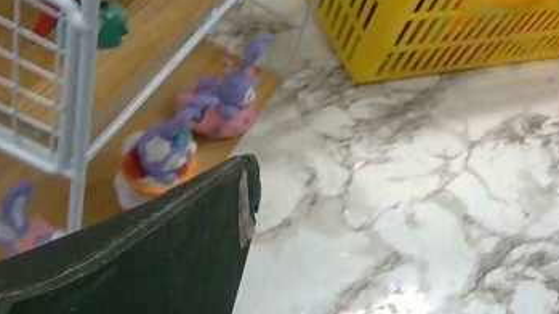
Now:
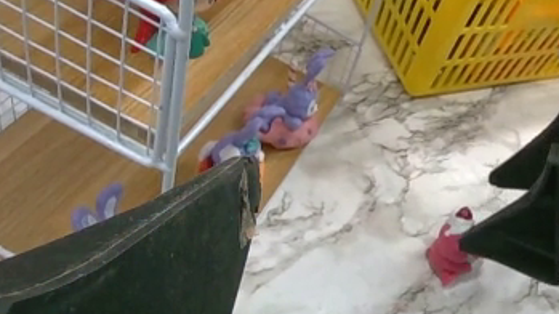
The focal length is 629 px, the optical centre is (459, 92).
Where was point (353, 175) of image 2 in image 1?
[293, 166]
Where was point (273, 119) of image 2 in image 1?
[205, 108]
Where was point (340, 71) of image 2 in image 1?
[280, 56]
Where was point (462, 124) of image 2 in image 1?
[408, 112]
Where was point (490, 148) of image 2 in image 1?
[438, 137]
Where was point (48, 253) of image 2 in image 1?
on the gripper
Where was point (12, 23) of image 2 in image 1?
out of view
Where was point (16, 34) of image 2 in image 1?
out of view
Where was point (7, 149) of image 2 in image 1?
out of view
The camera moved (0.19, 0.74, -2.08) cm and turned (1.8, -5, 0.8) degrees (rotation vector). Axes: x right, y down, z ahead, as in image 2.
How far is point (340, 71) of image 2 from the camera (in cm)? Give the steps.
Same point in image 1: (280, 56)
Lens distortion: small
Corrected for the turn = (280, 56) rotated by (-1.8, 5, -0.8) degrees = (338, 78)
Parallax in y = 78 - 71 = 7 px, too small to triangulate
Depth by eye ≈ 64.5 cm
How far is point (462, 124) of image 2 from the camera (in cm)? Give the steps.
Same point in image 1: (408, 112)
Lens distortion: small
Corrected for the turn = (408, 112) rotated by (-1.8, 5, -0.8) degrees = (463, 132)
Parallax in y = 132 - 124 = 8 px, too small to triangulate
Depth by eye ≈ 66.3 cm
